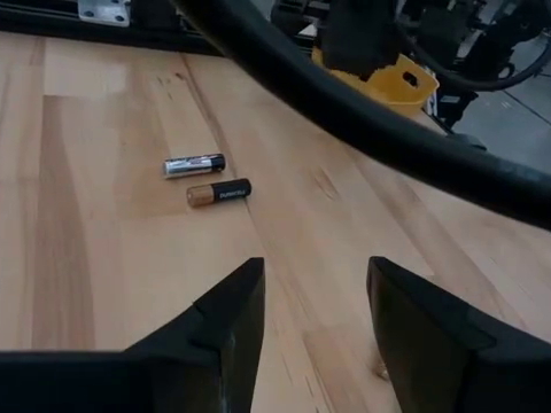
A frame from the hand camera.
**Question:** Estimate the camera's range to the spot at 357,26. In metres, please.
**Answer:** 0.321 metres

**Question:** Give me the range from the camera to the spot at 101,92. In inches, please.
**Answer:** 13.6 inches

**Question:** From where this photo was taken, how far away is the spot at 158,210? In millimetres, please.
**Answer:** 262 millimetres

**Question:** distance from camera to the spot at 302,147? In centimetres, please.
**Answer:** 37.4 centimetres

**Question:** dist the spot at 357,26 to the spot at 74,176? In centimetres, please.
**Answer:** 25.9 centimetres

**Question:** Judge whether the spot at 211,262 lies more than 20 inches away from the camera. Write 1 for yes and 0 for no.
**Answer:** 0

